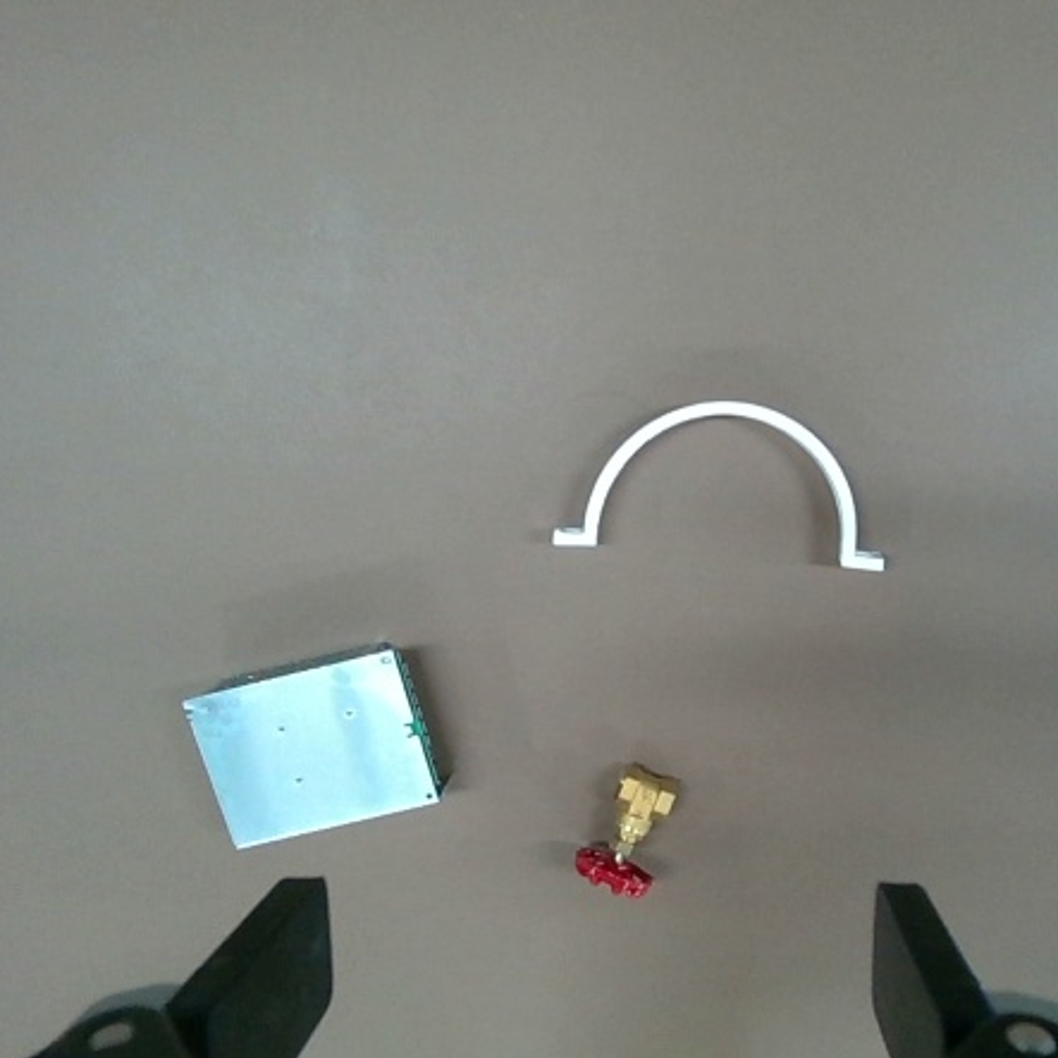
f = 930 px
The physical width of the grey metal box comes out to 13.4 centimetres.
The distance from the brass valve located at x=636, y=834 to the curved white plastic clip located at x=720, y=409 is 26.6 centimetres.
